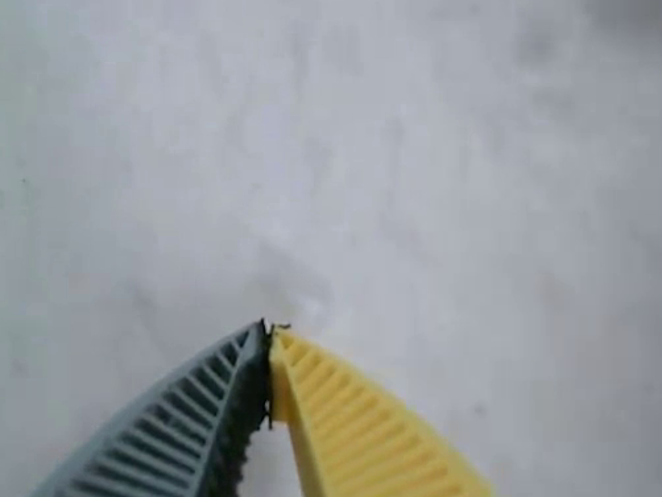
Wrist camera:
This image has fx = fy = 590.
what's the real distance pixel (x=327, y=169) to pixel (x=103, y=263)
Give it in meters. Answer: About 0.062 m
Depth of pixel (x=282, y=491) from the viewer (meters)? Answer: About 0.144 m
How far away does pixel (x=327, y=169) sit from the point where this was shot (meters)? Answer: About 0.151 m
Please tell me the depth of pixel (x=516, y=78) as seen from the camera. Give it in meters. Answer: About 0.151 m
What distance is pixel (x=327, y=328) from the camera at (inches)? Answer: About 5.8 in
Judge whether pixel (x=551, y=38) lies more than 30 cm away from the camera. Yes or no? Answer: No
